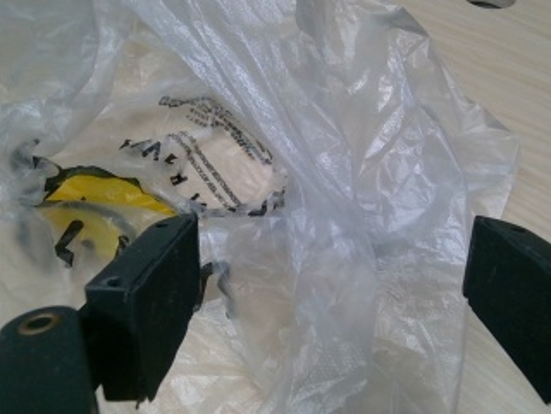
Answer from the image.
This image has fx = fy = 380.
[INFO] nearer the camera, the spot at pixel column 482, row 264 or the spot at pixel column 255, row 228: The spot at pixel column 482, row 264
[INFO] depth to the spot at pixel column 260, row 325: 173 millimeters
[INFO] measured depth of the spot at pixel column 181, row 395: 163 millimeters
[INFO] the spot at pixel column 138, row 278 distance to camera: 70 millimeters
[INFO] depth reading for the spot at pixel column 228, row 181: 218 millimeters
[INFO] the spot at pixel column 247, row 278 range from camera: 181 millimeters
